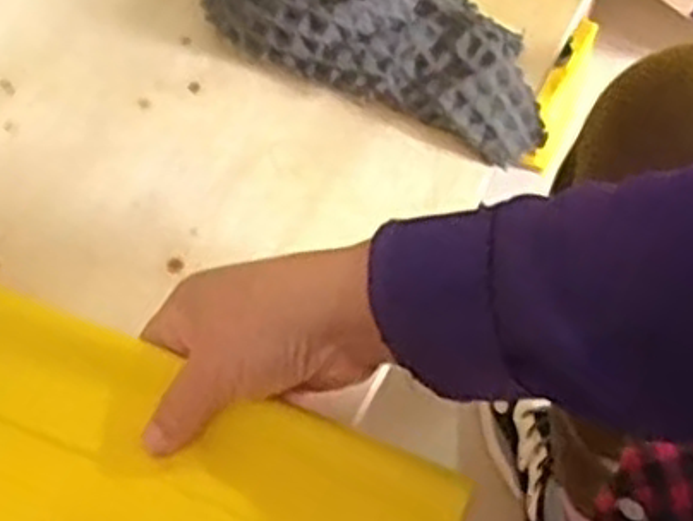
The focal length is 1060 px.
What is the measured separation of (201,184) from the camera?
0.539 meters

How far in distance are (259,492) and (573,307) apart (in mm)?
153

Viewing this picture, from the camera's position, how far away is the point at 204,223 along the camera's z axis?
526 millimetres

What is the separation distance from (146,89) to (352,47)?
0.376ft

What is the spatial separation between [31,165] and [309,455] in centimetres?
23.1

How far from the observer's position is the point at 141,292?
512 millimetres

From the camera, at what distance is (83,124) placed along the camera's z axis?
1.853ft

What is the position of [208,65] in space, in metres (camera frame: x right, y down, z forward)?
(-0.074, -0.105, 0.571)

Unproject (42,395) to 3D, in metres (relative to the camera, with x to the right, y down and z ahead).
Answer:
(-0.131, 0.058, 0.464)

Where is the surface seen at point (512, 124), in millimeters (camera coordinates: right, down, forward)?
(84, -69, 537)

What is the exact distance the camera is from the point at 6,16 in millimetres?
602

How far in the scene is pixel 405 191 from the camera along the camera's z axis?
53.1 cm

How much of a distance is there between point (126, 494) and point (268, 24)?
0.823 ft

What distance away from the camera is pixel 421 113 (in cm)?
53.9

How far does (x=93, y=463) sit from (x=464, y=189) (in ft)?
0.716

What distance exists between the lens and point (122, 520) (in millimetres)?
432

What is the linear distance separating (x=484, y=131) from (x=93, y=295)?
8.20 inches

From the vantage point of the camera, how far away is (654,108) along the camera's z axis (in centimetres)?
51.1
